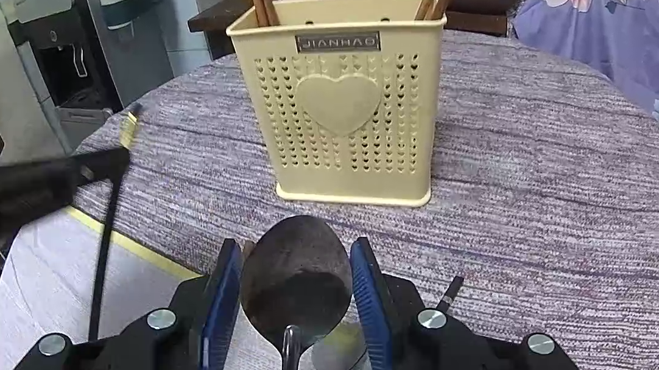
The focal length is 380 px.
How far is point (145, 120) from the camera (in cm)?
49.6
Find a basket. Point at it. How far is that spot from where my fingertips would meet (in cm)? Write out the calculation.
Where the fingertips would meet: pixel (298, 257), depth ≈ 12.9 cm
Basket: pixel (340, 83), depth ≈ 24.3 cm
Forward = object depth - fingertip depth = 24.3 - 12.9 = 11.4 cm
Right of the fingertips ≈ 2.8 cm
Down from the fingertips ≈ -8.3 cm
Distance = √(forward² + right² + down²) = √(11.4² + 2.8² + (-8.3)²) = 14.4 cm
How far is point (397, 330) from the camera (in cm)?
7.3
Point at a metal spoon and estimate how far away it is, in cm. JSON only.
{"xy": [296, 278], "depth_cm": 10.8}
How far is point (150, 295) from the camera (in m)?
0.265
